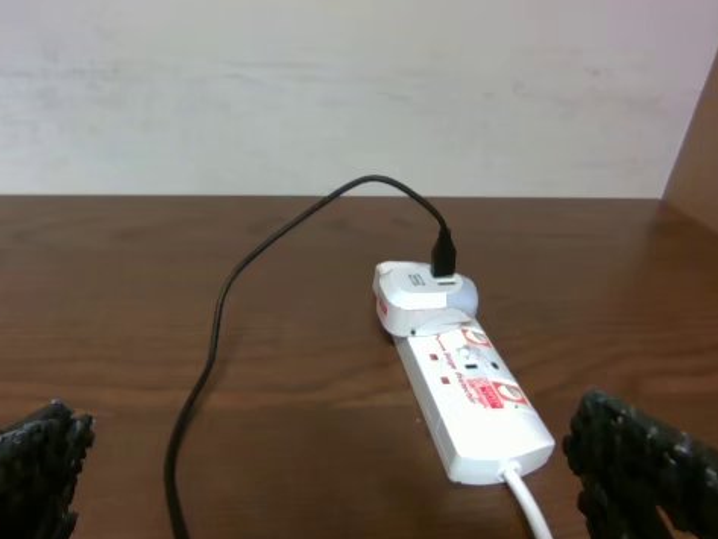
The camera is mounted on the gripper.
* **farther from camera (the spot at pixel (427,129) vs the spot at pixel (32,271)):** the spot at pixel (427,129)
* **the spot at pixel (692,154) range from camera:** 683 mm
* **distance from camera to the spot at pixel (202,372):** 342 mm
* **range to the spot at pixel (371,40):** 553 mm
